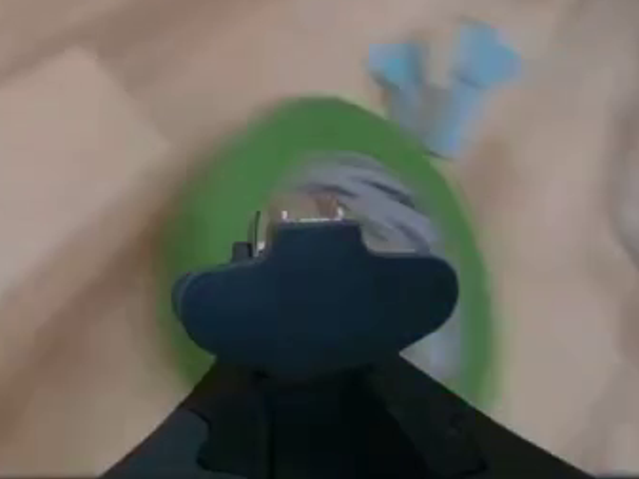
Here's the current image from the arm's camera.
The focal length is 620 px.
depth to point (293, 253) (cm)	8.3
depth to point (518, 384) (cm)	26.9
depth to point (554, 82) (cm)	38.3
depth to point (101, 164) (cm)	17.2
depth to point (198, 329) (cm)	8.2
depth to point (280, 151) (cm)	18.4
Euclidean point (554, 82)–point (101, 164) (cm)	29.9
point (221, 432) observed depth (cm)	6.7
